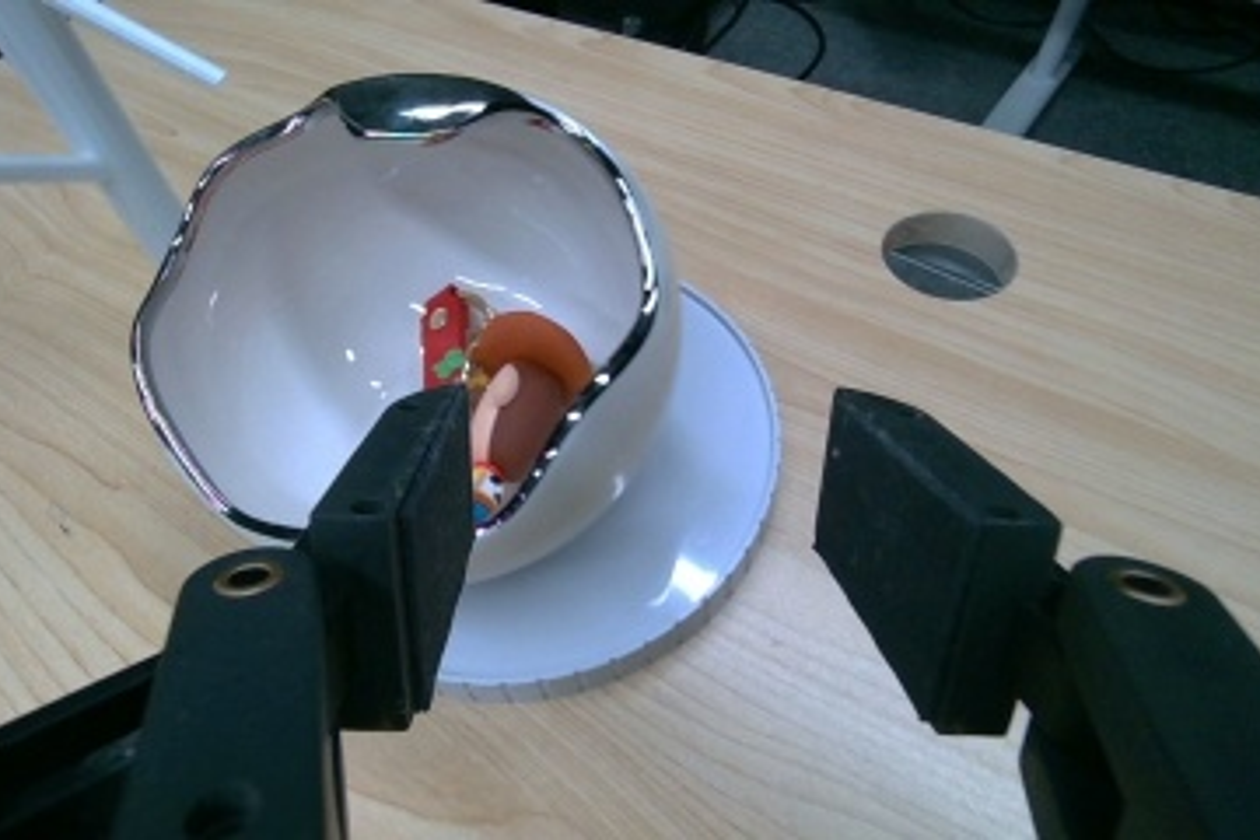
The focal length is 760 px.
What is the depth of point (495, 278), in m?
0.25
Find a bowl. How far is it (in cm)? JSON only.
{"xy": [421, 239], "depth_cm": 24.7}
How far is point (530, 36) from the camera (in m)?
0.42
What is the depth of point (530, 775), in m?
0.20
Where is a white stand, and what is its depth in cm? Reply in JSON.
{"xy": [110, 152], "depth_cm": 23.6}
